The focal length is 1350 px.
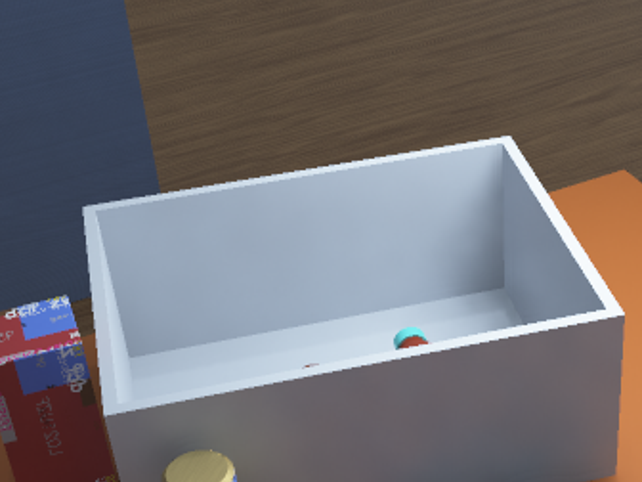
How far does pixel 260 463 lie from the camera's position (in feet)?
3.40

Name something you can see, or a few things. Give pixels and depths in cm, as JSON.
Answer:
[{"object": "box", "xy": [48, 421], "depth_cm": 104.9}]

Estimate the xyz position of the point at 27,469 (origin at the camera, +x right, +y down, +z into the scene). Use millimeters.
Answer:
(-228, 178, 1065)

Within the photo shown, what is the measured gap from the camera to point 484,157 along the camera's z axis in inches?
50.11

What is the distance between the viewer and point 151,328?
1304mm

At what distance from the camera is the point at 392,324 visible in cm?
132.4

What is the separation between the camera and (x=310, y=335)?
1321 mm

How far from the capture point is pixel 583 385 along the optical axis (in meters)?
1.06

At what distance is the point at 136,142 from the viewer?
2626 mm

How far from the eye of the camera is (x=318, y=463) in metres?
1.05
